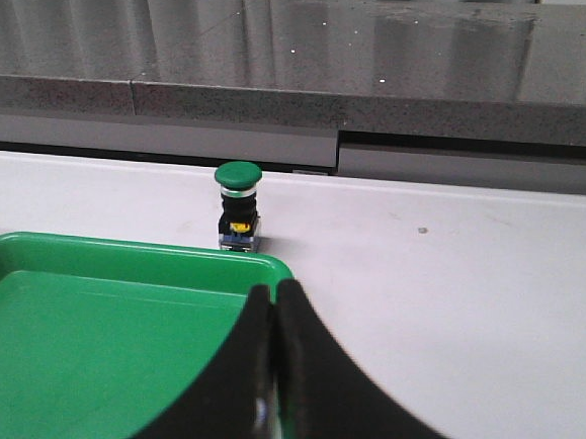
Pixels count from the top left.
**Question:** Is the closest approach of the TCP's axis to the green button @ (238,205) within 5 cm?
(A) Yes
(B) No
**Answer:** B

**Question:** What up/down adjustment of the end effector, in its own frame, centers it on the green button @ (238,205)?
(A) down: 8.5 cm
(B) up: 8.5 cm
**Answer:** A

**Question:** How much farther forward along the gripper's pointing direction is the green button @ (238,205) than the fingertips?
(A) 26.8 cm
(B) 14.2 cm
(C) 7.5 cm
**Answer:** A

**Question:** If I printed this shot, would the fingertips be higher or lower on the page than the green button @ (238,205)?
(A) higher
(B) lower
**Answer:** B

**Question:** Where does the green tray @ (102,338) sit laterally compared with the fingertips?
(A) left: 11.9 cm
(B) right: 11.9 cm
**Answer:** A

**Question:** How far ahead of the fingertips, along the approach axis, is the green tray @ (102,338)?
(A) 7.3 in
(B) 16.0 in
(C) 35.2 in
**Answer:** A

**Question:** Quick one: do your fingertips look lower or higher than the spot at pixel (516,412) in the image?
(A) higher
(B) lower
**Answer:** A

